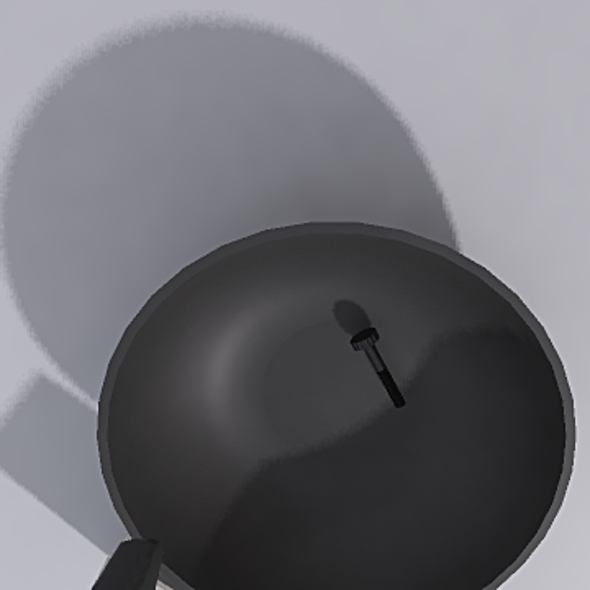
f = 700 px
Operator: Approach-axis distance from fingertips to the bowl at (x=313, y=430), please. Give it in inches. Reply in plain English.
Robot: The gripper's remaining advance to be level with the bowl at (x=313, y=430) is 3.9 in.
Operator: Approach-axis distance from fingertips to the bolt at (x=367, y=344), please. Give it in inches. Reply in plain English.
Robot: The gripper's remaining advance to be level with the bolt at (x=367, y=344) is 4.0 in.
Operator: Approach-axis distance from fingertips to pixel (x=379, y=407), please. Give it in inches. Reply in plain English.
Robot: The gripper's remaining advance to be level with pixel (x=379, y=407) is 4.0 in.
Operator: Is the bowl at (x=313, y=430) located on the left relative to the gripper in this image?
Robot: yep
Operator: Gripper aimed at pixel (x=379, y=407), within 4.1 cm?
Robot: nope
